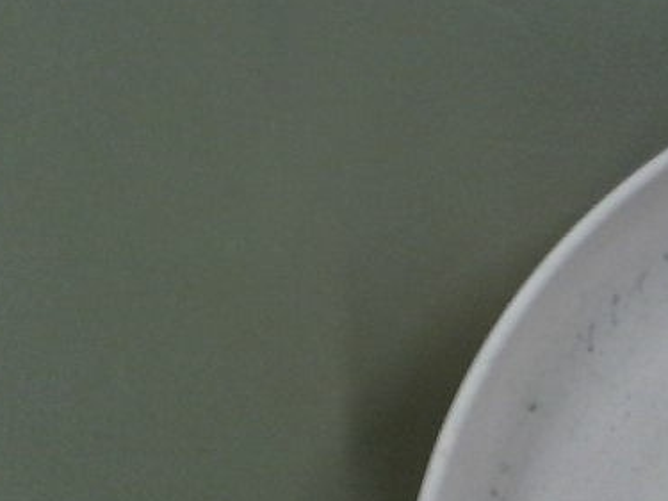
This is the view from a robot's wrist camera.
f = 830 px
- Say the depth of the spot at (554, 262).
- From where the picture was taken, the spot at (554, 262) is about 15.9 centimetres away.
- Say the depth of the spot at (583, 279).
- From where the picture was taken, the spot at (583, 279) is about 16.2 centimetres away.
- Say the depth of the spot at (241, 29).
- From where the picture was taken, the spot at (241, 29) is about 16.9 centimetres away.
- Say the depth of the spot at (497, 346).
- From where the picture was taken, the spot at (497, 346) is about 15.8 centimetres away.
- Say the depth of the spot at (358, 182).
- From where the picture was taken, the spot at (358, 182) is about 17.1 centimetres away.
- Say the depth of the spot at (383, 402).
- From where the picture was taken, the spot at (383, 402) is about 17.0 centimetres away.
